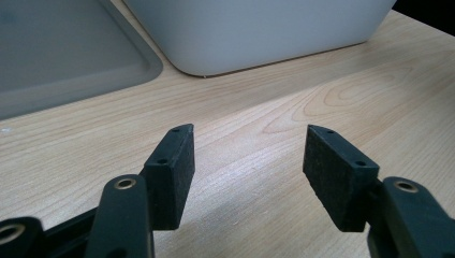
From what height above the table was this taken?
11.9 centimeters

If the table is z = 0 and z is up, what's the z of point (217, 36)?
4.0 centimeters

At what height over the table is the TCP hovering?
3.4 centimeters

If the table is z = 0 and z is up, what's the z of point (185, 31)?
3.9 centimeters

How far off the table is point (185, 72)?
0.0 centimeters

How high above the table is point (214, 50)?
2.9 centimeters

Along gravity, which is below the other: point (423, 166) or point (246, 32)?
point (423, 166)

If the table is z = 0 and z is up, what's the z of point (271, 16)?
5.2 centimeters

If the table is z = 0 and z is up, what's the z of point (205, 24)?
4.9 centimeters

